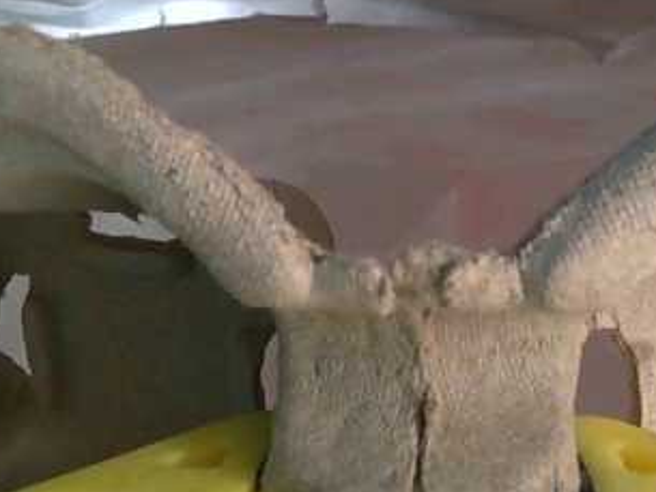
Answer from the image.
Query: Depth of the brown pulp cup carrier at <424, 370> from the viewer in millimetres? Roughly is fine. Digits only.
Result: 68
Query: How long would a straight line from point <403, 490> to the brown pulp cup carrier at <424, 370> be in millimetres? Roughly is fine. Digits only.
Result: 10
Query: What's the z-distance of point <403, 490> from the camera in millimetres? Roughly is fine. Digits only.
Result: 69
Query: How far away from the viewer does point <454, 329> sit in millimetres? Roughly is fine. Digits only.
Result: 67
Query: distance camera point <274, 445>
Use millimetres. Roughly is fine. Digits only.
Result: 73
